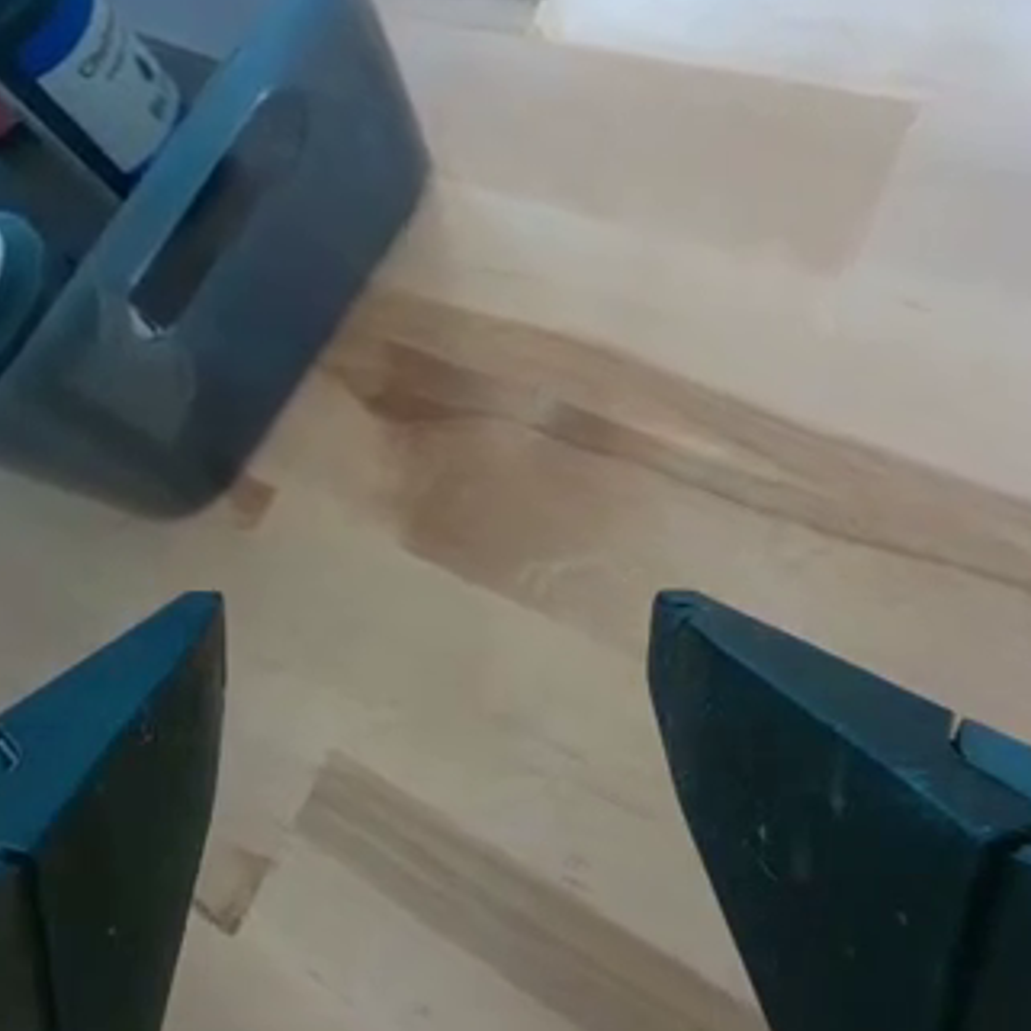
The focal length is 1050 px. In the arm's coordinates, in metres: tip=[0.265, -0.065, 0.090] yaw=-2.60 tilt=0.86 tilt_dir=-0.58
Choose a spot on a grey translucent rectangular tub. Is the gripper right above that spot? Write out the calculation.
Grey translucent rectangular tub: at (181, 236)
Going straight down, the gripper lands at: (669, 761)
Offset right in the picture ≈ -0.062 m
Offset up in the picture ≈ 0.087 m
Picture right, in the arm's axes = (cos(yaw), sin(yaw)) = (cos(-2.60), sin(-2.60)) = (-0.857, -0.516)
Picture up, in the arm's axes = (-sin(yaw), cos(yaw)) = (0.516, -0.857)
Move = offset right × picture right + offset up × picture up = -0.062 × (-0.857, -0.516) + 0.087 × (0.516, -0.857) = (0.098, -0.043) m
Target = tip + move = (0.265, -0.065) + (0.098, -0.043) = (0.363, -0.108) m
Length of the move = √(0.098² + (-0.043)²) = 0.107 m
Lined up (within 0.02 m)? 0.107 ≥ 0.02, so no
